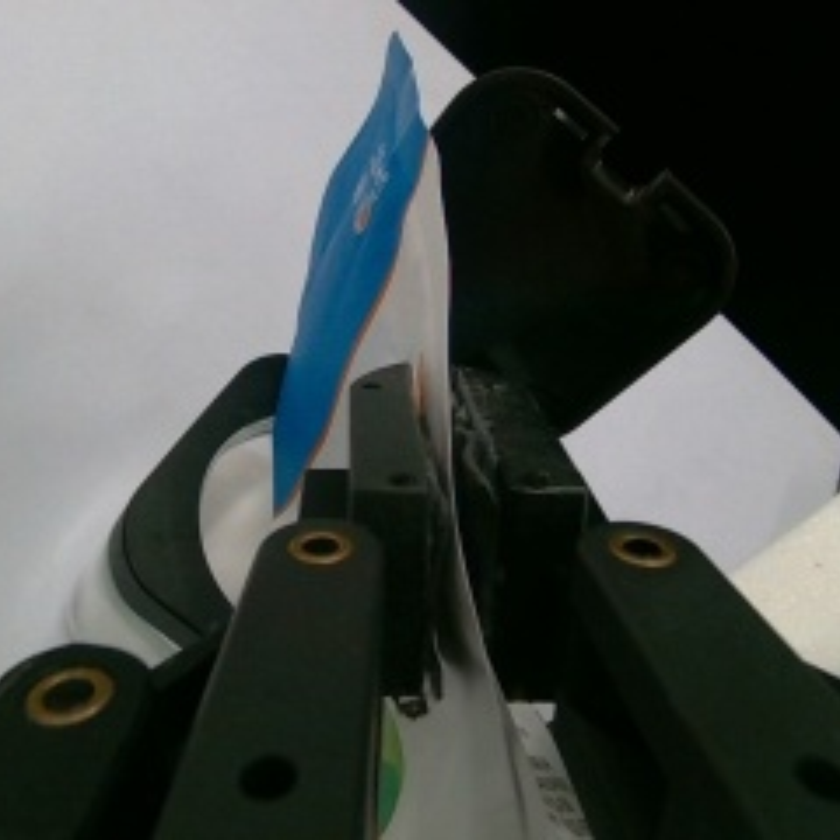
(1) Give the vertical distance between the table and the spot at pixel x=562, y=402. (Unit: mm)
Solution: Roughly 109 mm
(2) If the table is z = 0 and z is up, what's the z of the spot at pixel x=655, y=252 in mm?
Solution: Roughly 148 mm
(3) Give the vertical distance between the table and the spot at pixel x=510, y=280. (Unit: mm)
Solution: Roughly 122 mm
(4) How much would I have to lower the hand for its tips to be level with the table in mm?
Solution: Roughly 146 mm
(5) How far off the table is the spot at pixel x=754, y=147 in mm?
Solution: Roughly 18 mm
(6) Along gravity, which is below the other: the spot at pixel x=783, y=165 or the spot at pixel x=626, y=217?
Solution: The spot at pixel x=783, y=165
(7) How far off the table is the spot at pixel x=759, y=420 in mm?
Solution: Roughly 0 mm
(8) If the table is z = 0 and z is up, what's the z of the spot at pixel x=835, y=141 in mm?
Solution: Roughly 56 mm
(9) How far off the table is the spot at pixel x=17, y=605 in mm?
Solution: Roughly 0 mm
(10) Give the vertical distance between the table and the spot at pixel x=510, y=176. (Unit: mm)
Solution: Roughly 139 mm
